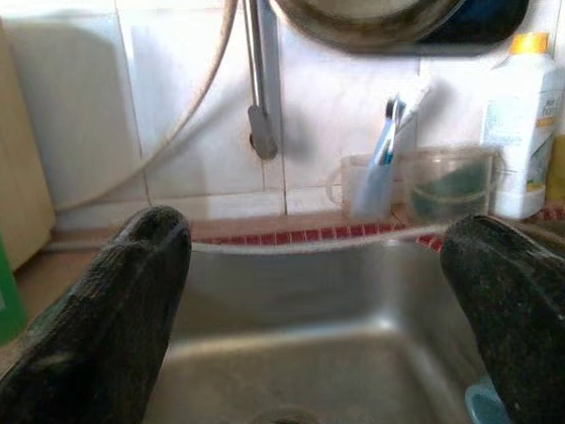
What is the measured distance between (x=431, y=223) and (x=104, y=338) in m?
0.483

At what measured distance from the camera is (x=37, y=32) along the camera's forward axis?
48.7cm

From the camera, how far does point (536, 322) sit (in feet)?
0.225

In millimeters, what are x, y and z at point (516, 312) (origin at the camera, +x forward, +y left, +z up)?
(73, -43, -18)

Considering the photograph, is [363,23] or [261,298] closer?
[363,23]

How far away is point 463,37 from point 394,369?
42.2 cm

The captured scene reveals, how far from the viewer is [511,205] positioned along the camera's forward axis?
1.694 ft

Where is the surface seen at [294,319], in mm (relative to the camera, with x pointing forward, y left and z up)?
(548, -16, -144)

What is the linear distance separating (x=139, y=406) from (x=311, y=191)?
1.702ft

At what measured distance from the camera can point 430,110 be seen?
0.562 m

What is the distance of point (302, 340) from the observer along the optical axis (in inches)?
21.57

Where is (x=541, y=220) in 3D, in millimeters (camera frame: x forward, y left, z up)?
(539, -350, -11)

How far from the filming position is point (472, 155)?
49.4 cm

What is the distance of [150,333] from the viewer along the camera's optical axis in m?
0.078

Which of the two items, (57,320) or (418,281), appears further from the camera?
(418,281)

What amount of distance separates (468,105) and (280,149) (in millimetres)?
274

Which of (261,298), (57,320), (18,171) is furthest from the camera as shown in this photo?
(261,298)

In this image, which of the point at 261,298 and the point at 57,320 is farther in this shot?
the point at 261,298

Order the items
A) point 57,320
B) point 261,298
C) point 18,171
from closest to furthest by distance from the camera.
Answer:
point 57,320 → point 18,171 → point 261,298

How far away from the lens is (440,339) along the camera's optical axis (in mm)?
465

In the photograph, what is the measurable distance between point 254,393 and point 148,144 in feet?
1.124

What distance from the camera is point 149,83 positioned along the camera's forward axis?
51.5 cm

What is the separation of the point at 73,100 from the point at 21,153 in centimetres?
9.8
